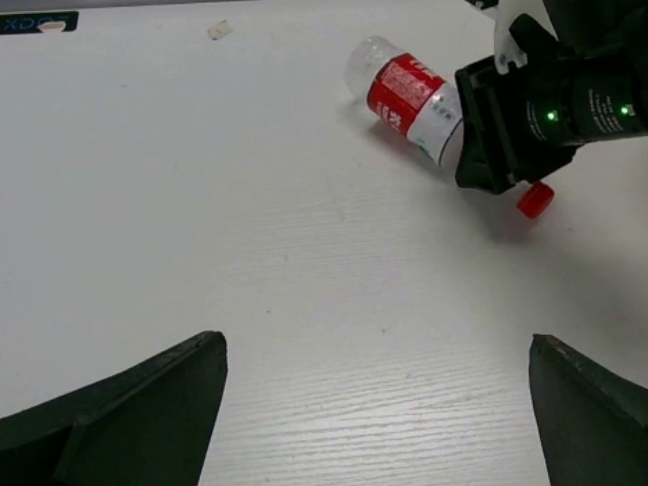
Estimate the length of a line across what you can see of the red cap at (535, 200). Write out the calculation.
Actual size ≈ 3.1 cm
Opposite edges: (523, 213), (549, 187)
Size in the image = √((549 - 523)² + (213 - 187)²) = 37 px
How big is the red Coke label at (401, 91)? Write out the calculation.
Actual size ≈ 6.0 cm
Opposite edges: (381, 119), (422, 65)
Size in the image = √((422 - 381)² + (119 - 65)²) = 68 px
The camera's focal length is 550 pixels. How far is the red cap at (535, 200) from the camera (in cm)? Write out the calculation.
Depth = focal length × actual size / size in the image = 550 × 3.1 / 37 = 46.1 cm
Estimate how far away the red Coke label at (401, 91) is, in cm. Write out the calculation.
Depth = focal length × actual size / size in the image = 550 × 6.0 / 68 = 48.5 cm
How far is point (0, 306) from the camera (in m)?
0.432
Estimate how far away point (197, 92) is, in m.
0.551
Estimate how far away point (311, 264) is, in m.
0.465
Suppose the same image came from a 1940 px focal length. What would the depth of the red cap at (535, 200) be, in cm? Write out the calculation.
Depth = focal length × actual size / size in the image = 1940 × 3.1 / 37 = 162.5 cm
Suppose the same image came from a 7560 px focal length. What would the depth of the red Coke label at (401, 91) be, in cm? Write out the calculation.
Depth = focal length × actual size / size in the image = 7560 × 6.0 / 68 = 667.1 cm
